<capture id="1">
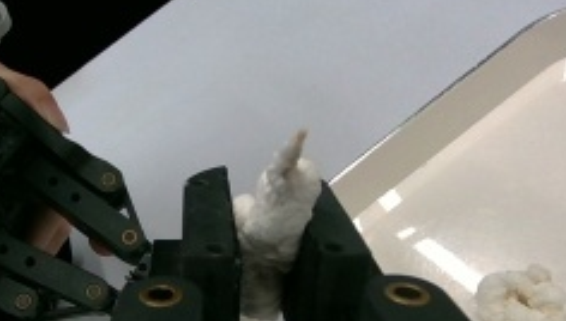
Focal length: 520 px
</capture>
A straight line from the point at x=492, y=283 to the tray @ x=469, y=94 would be 8.3 centimeters long.
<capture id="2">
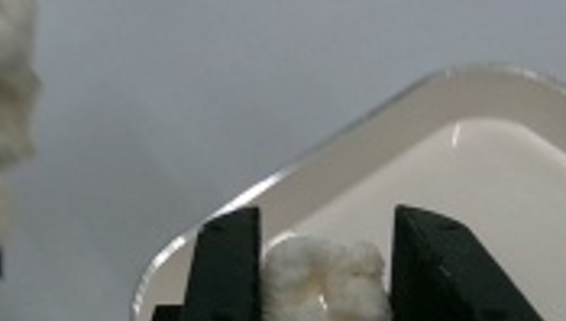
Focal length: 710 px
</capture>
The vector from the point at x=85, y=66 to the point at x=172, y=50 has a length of 4.2 centimeters.
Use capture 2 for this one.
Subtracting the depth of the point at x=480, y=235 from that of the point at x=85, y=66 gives 11.4 centimeters.
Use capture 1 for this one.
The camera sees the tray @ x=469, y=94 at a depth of 21.4 centimeters.
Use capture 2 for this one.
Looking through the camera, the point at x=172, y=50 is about 31.6 centimeters away.
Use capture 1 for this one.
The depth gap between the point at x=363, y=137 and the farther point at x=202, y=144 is 5.4 centimeters.
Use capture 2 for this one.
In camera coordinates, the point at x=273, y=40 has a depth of 30.4 centimeters.
